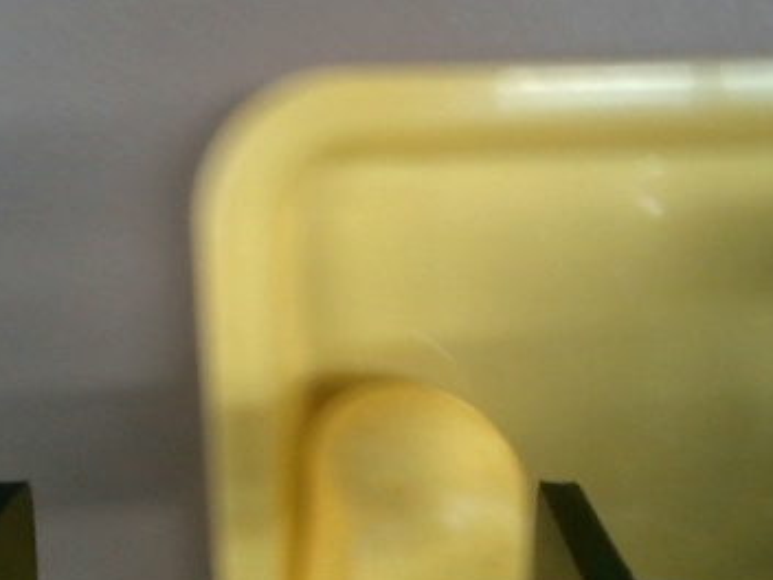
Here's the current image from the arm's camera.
Relative to the camera, the tray seen at x=229, y=196 sits at a depth of 0.218 metres.
The TCP must translate sideways to align with the tray seen at x=229, y=196, by 0.018 metres to the left.
The end effector reaches the yellow potato seen at x=405, y=561 with its fingertips after moving 0.027 metres to the right, 0.031 metres down and 0.050 metres forward.
In the end effector frame, the vertical misalignment between the approach axis and the tray seen at x=229, y=196 is 0.062 metres up.
